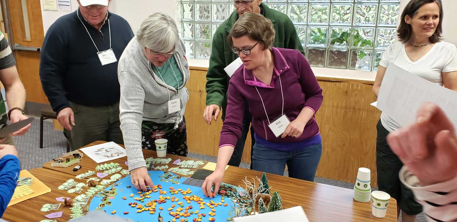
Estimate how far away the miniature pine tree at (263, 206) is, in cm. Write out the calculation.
Edge pixels: (259, 198), (263, 213)
True size ≈ 5.7 cm
Size in pixels = √((263 − 259)² + (213 − 198)²) = 16 px
Focal length ≈ 330 px
Distance from the camera = focal length × true size / size in pixels = 330 × 5.7 / 16 = 117.6 cm
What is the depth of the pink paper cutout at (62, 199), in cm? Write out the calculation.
Edge pixels: (54, 198), (70, 198)
True size ≈ 6.6 cm
Size in pixels = 70 − 54 = 16 px
Distance from the camera = focal length × true size / size in pixels = 330 × 6.6 / 16 = 136.1 cm
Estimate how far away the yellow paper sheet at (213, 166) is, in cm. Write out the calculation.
Edge pixels: (204, 165), (226, 169)
True size ≈ 11.8 cm
Size in pixels = √((226 − 204)² + (169 − 165)²) = 22 px
Distance from the camera = focal length × true size / size in pixels = 330 × 11.8 / 22 = 177.0 cm
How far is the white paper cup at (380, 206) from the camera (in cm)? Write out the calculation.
Edge pixels: (380, 190), (380, 218)
True size ≈ 10.8 cm
Size in pixels = 218 − 190 = 28 px
Distance from the camera = focal length × true size / size in pixels = 330 × 10.8 / 28 = 127.3 cm
